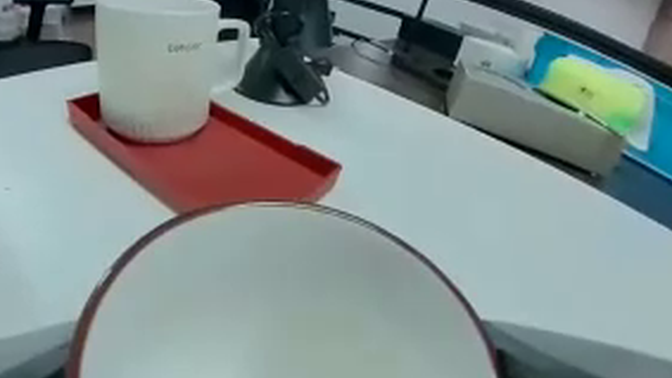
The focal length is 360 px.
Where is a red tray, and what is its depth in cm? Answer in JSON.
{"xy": [231, 160], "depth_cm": 26.0}
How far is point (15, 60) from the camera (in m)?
1.021
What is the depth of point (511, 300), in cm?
19.3
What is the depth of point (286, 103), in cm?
37.3
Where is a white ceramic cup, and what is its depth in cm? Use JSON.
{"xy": [162, 65], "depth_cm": 22.3}
